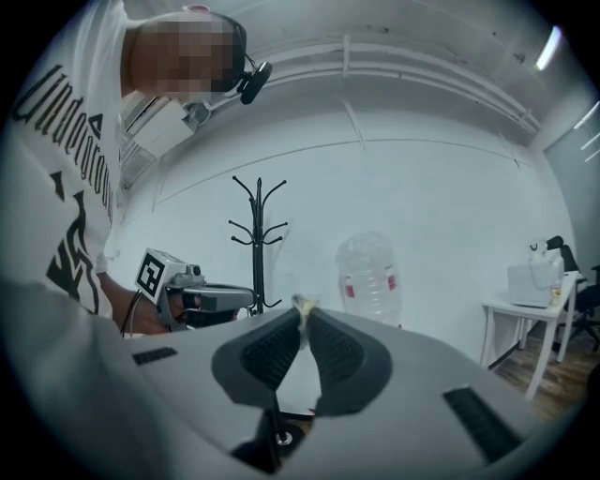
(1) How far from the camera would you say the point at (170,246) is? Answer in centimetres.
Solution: approximately 119.2 cm
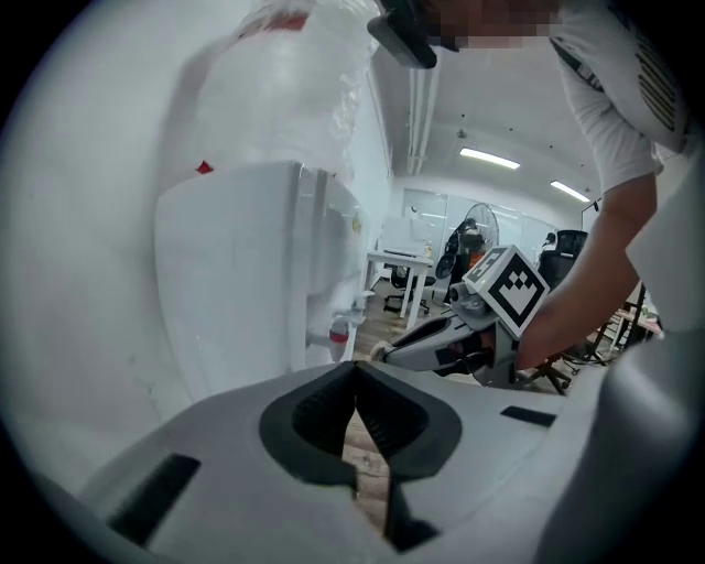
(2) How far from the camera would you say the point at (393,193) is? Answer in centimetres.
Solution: approximately 357.2 cm
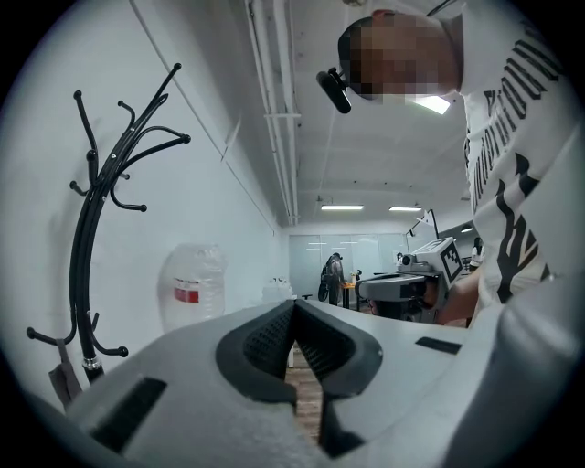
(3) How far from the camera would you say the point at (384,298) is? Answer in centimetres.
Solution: approximately 16.2 cm
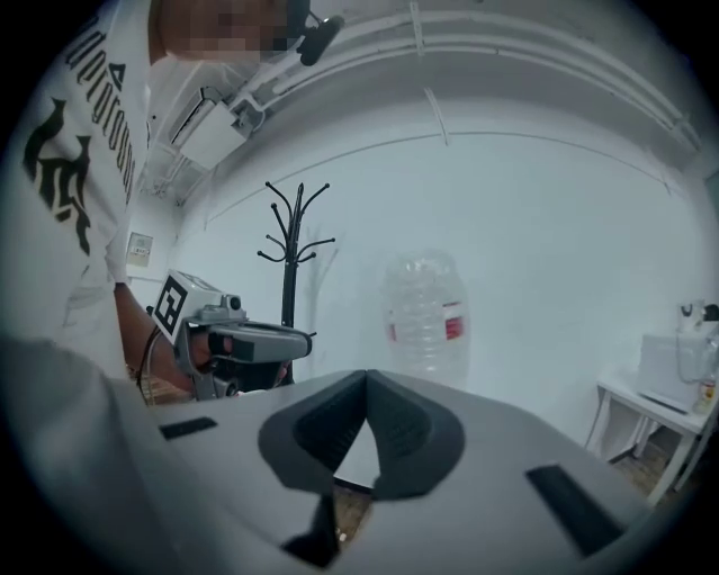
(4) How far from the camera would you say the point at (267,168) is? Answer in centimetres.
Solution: approximately 128.8 cm
